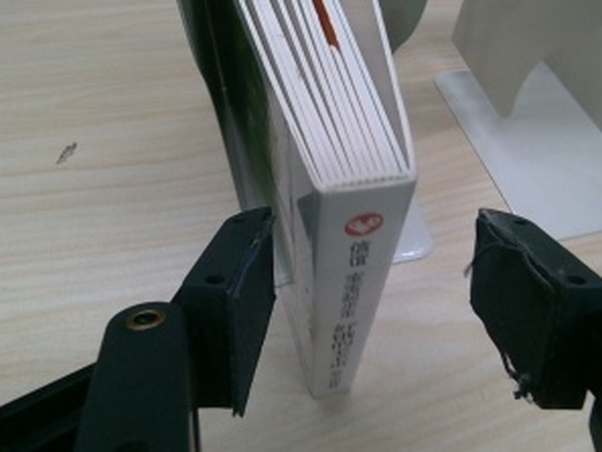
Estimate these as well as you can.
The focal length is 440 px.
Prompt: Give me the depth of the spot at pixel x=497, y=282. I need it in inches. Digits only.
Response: 4

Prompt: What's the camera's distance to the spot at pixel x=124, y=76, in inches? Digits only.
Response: 11

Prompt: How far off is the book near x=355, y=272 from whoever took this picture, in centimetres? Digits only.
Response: 10

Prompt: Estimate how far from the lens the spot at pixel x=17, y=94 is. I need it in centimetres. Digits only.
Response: 27

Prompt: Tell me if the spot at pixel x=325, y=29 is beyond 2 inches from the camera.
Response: yes

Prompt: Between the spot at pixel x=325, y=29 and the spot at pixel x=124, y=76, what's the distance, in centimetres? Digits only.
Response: 22

